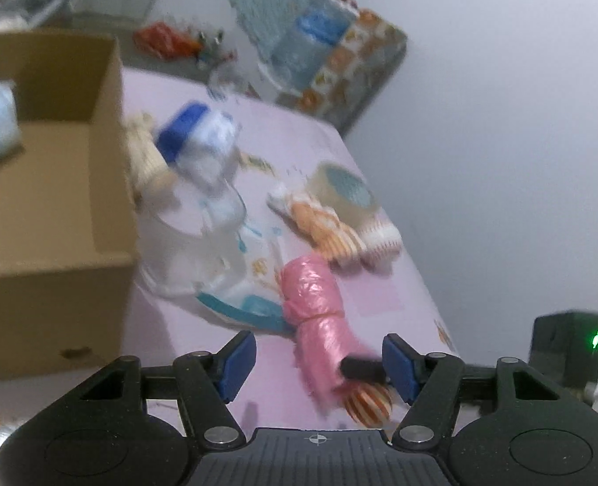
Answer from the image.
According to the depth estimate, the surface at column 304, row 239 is 37.7 centimeters from the camera.
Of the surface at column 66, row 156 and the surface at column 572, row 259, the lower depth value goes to the surface at column 66, row 156.
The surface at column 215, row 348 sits 23.0 centimeters from the camera.
